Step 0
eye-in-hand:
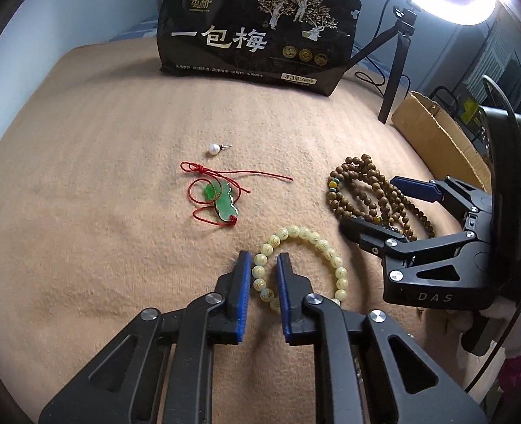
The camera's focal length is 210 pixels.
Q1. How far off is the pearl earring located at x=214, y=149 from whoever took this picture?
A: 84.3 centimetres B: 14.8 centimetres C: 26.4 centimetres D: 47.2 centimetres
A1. B

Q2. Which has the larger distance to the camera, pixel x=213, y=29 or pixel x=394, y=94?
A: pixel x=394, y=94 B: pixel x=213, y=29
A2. A

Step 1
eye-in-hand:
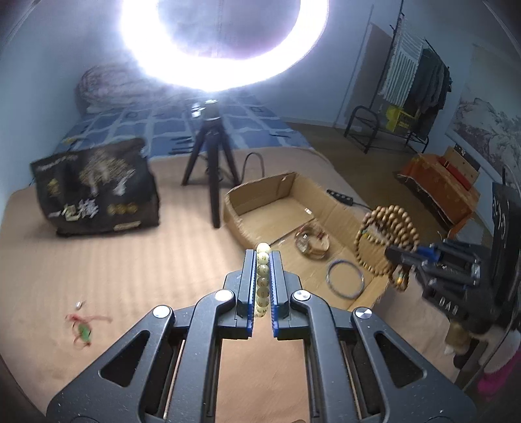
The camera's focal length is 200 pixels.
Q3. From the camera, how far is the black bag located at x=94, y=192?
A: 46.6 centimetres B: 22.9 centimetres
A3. B

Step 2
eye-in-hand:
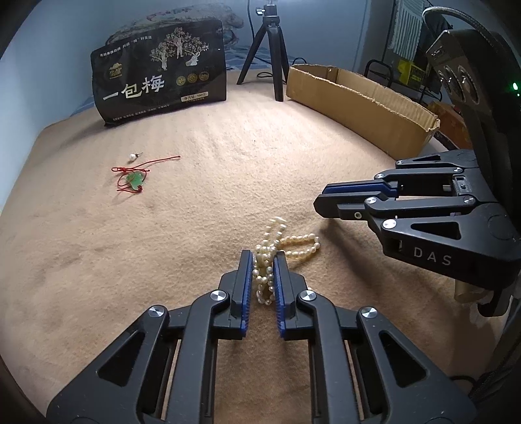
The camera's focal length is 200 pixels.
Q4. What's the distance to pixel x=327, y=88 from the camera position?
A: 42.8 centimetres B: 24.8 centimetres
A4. B

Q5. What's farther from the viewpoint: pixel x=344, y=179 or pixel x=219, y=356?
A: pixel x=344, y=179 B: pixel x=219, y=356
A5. A

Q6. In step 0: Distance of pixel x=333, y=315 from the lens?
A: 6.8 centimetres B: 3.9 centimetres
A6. A

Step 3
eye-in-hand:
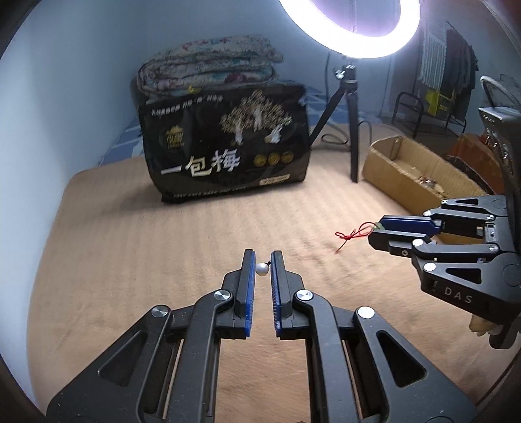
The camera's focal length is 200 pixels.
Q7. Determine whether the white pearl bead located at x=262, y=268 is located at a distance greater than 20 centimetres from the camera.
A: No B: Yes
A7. A

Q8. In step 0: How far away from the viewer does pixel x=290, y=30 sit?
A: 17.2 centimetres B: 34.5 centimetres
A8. A

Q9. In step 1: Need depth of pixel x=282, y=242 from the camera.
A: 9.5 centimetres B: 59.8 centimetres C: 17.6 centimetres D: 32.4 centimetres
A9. D

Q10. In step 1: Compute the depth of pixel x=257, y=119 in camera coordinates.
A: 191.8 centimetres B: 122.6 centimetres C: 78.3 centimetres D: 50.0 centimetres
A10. C

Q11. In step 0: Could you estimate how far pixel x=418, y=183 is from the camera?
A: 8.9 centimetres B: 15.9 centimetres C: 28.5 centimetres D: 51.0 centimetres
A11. B

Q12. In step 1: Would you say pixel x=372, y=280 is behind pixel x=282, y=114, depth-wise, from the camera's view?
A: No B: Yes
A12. A

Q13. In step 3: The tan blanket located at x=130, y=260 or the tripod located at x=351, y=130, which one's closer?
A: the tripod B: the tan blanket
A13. B

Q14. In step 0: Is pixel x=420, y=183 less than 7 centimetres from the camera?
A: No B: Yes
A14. A

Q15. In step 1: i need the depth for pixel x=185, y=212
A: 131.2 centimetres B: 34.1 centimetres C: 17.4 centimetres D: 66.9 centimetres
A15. B

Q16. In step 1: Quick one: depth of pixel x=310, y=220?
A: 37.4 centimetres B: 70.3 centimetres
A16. A

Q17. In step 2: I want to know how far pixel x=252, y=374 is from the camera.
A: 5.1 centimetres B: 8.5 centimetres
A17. B

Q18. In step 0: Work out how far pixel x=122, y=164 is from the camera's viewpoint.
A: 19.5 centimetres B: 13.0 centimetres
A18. B

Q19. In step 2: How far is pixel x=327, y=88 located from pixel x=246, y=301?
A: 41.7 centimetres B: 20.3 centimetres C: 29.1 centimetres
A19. C

